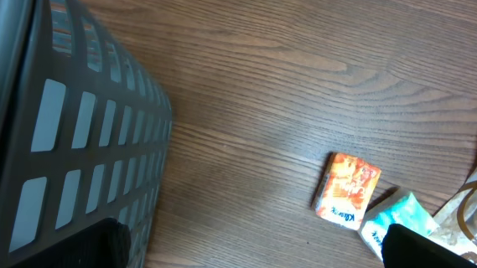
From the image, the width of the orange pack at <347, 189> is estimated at 56 mm.
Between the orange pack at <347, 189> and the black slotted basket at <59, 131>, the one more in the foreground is the black slotted basket.
